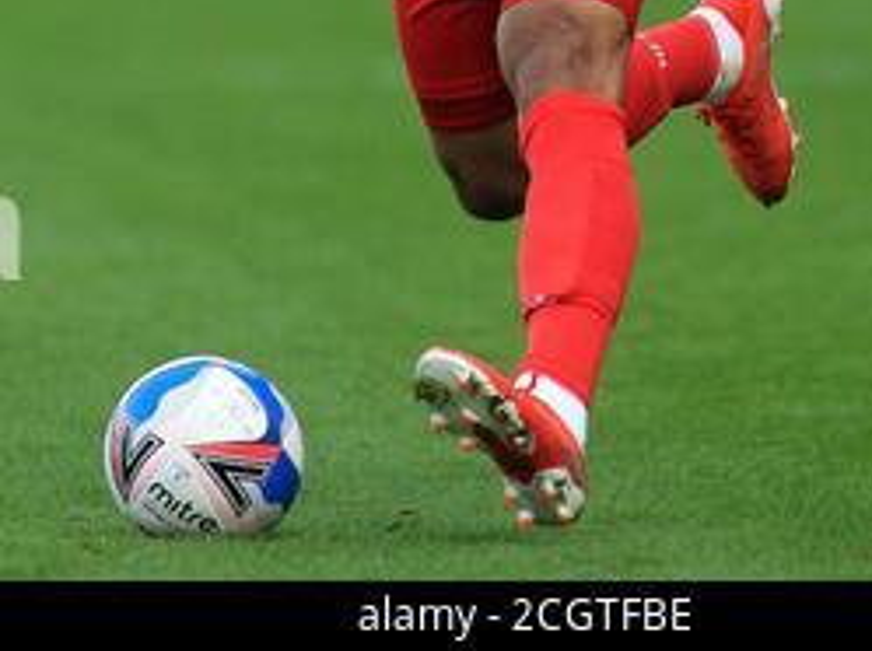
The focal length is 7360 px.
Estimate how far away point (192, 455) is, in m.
11.23
